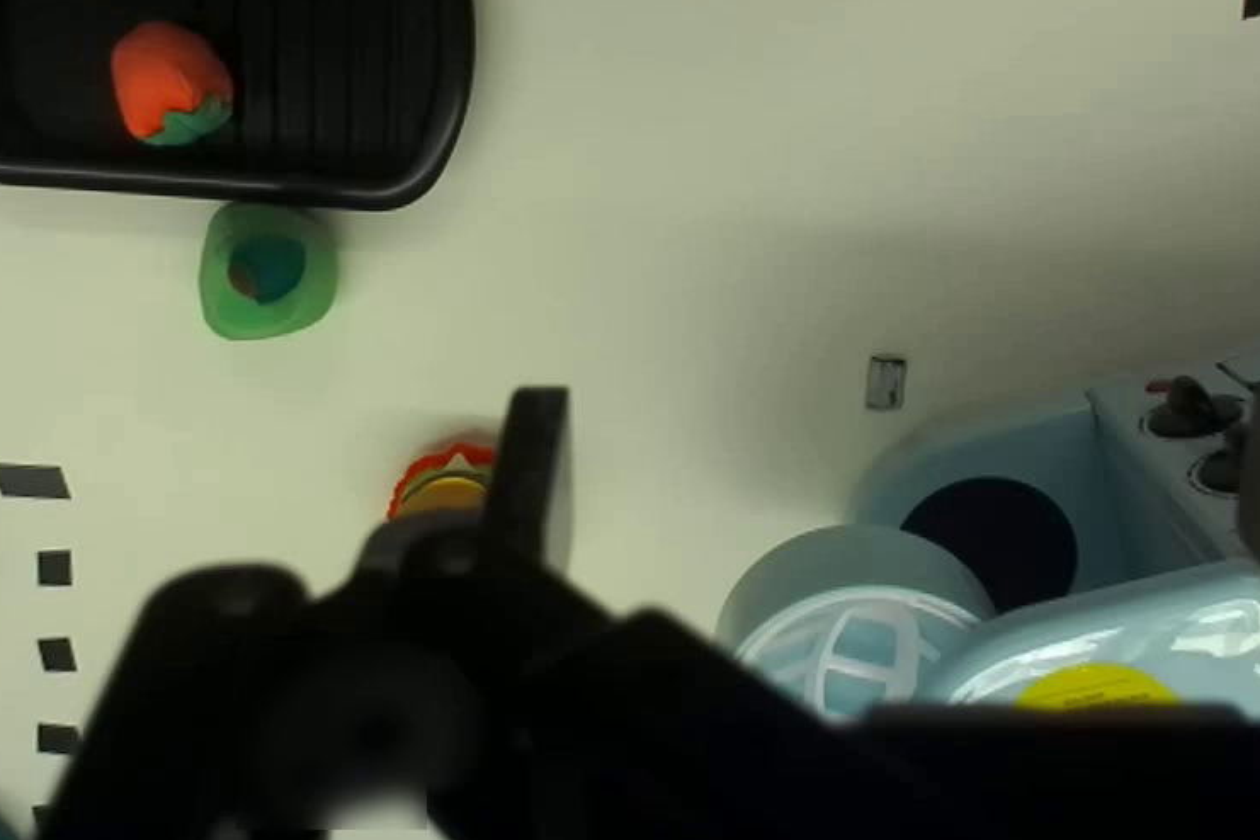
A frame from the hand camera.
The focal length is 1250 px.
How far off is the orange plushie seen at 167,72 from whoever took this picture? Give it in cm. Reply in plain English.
Roughly 54.1 cm from the viewpoint.
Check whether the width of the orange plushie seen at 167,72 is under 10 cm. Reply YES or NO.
YES
